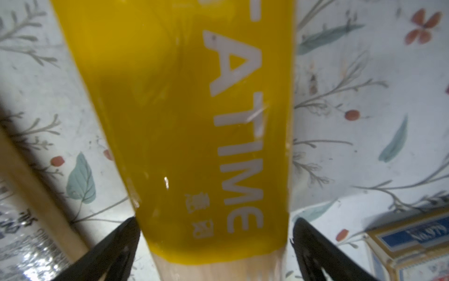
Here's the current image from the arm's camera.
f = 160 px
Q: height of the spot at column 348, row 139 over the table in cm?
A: roughly 0.0 cm
